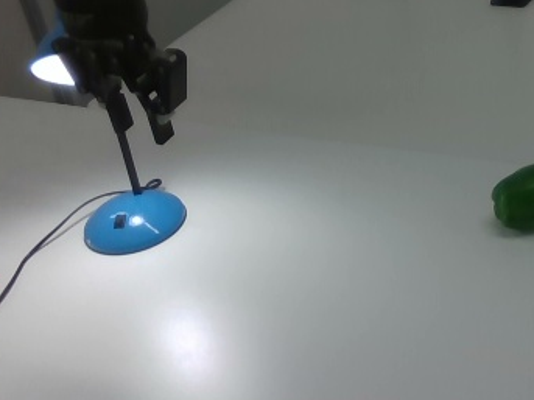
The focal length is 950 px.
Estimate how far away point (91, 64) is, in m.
0.88
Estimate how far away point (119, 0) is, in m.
0.81
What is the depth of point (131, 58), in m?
0.85
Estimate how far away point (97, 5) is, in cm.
80.3
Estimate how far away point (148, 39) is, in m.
0.85
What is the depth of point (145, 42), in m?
0.85
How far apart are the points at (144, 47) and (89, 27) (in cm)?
5.2
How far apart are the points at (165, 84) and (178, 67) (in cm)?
1.9
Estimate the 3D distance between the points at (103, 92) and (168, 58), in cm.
10.0
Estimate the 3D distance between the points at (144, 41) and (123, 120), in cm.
11.8
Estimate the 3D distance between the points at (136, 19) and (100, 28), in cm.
3.3
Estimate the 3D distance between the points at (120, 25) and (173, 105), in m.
0.09
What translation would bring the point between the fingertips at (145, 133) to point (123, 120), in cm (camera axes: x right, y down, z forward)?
-2.2, -1.3, 0.3
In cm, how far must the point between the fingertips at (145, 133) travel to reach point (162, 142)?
3.2
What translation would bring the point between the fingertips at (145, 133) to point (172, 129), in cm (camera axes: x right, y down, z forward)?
3.1, -0.2, -1.9
